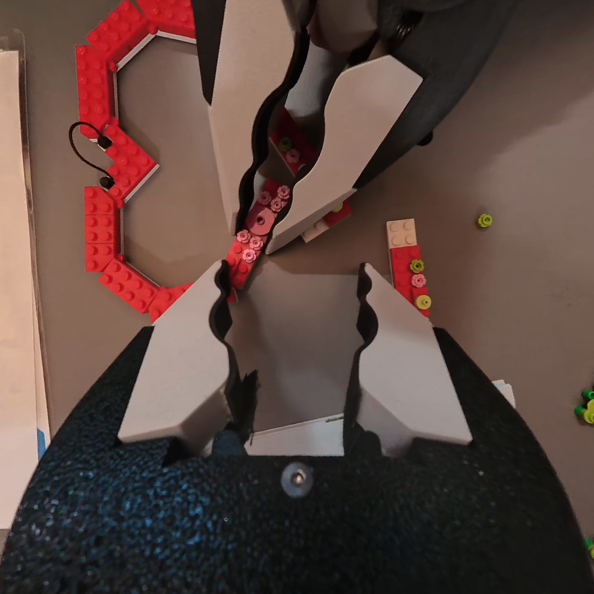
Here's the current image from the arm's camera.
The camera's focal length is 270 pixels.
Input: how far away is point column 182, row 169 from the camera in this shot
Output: About 159 millimetres
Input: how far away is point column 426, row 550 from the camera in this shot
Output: About 43 millimetres
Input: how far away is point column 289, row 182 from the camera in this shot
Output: About 159 millimetres
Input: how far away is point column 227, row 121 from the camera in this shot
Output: About 105 millimetres
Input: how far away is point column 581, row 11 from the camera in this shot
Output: About 156 millimetres
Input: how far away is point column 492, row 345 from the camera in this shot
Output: About 162 millimetres
